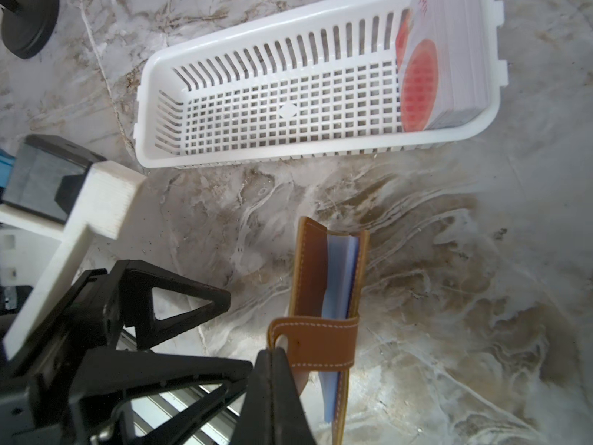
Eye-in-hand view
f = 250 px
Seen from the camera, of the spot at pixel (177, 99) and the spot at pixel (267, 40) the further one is the spot at pixel (177, 99).
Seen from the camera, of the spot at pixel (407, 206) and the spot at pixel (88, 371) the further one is the spot at pixel (407, 206).
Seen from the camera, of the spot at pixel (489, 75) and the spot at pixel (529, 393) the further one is the spot at pixel (529, 393).
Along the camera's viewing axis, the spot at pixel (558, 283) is 17.3 cm out.
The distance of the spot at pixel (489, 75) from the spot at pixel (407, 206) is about 8.4 cm.
